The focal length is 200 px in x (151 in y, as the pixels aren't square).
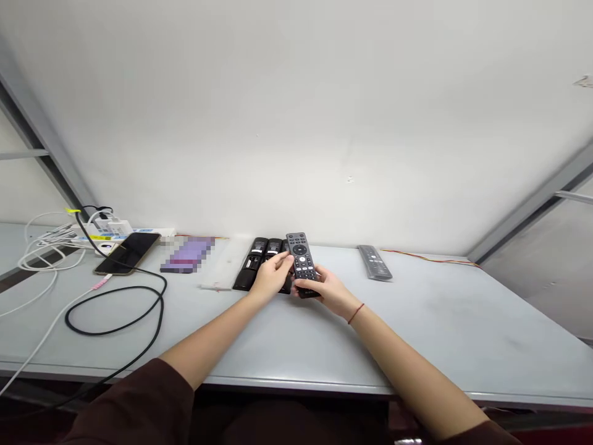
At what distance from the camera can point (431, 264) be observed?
23.47 inches

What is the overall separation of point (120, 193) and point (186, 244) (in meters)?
0.264

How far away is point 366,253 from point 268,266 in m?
0.321

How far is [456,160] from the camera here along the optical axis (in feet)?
2.245

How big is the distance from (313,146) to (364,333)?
1.983ft

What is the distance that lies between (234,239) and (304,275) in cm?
28.8

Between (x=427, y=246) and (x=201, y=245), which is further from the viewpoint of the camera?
(x=427, y=246)

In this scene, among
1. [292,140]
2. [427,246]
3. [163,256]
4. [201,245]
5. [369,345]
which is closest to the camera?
[369,345]

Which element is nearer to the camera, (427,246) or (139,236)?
(139,236)

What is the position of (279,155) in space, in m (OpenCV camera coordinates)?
(-0.054, -0.263, 0.583)

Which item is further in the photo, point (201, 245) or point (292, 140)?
point (292, 140)

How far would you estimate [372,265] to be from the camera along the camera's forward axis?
519mm

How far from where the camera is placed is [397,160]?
2.148 ft

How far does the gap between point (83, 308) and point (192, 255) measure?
22.3 centimetres

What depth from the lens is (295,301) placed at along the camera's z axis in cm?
39.3

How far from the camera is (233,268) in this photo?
0.449 m

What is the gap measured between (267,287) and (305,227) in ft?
1.040

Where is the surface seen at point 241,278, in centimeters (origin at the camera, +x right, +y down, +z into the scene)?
(-12.6, 16.8, 43.5)

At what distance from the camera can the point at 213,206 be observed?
1.853ft

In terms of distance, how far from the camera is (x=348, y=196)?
62.4 centimetres

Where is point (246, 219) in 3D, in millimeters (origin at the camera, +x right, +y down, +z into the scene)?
(-154, -11, 589)

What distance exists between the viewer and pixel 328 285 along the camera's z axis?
346 millimetres

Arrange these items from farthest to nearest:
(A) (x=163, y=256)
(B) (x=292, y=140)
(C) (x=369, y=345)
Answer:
1. (B) (x=292, y=140)
2. (A) (x=163, y=256)
3. (C) (x=369, y=345)
